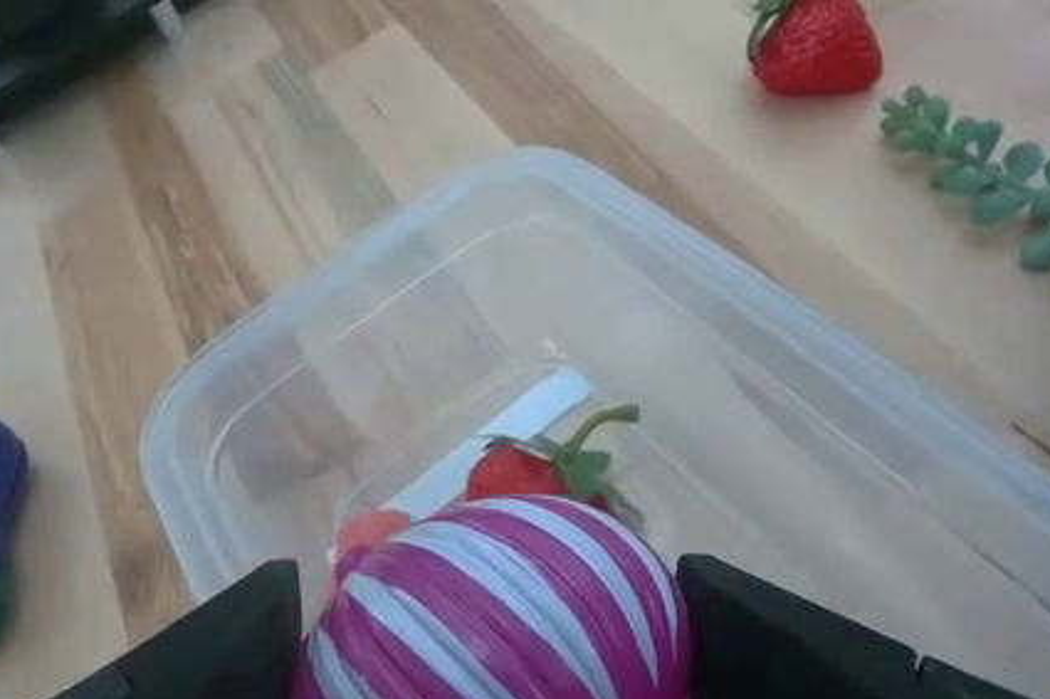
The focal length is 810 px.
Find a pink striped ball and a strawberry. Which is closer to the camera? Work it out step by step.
Pink striped ball: pixel (490, 692), depth ≈ 8.0 cm
Strawberry: pixel (539, 465), depth ≈ 17.2 cm
Comparison: 8.0 < 17.2
Answer: pink striped ball
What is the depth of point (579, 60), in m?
0.284
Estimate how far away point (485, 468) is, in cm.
17.5
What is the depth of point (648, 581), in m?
0.091
